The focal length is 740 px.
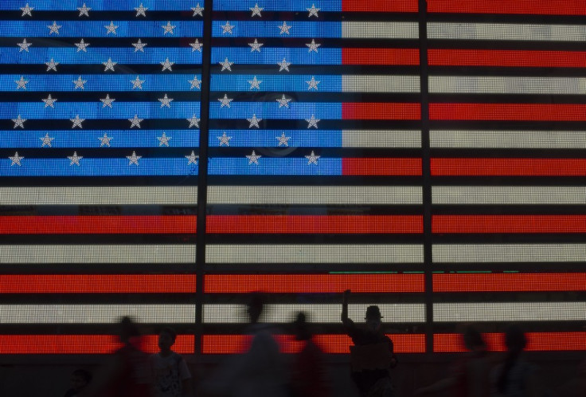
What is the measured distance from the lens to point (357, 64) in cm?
1191

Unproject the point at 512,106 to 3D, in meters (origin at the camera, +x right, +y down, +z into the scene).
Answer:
(3.57, -1.50, 11.97)

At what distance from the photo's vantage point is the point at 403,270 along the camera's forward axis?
37.8ft

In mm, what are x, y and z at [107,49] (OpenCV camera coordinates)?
(-3019, -2424, 11945)

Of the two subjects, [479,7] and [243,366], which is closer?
[243,366]

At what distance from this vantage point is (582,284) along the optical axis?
11.7 metres

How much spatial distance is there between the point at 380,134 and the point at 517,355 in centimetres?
586

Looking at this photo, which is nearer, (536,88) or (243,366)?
(243,366)

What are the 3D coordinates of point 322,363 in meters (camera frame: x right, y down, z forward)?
(0.28, 1.58, 7.06)

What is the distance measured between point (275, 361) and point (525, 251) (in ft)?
23.2

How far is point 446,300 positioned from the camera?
11.5 meters

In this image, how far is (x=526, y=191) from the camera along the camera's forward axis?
464 inches

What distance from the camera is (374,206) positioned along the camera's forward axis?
11.6m

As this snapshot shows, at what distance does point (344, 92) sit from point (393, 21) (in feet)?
4.88

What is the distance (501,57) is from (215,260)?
5.70 meters

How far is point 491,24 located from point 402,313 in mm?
4980

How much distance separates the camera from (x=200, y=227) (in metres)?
11.4

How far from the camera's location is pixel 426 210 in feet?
38.0

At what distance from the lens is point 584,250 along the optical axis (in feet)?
38.5

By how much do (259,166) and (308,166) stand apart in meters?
0.77
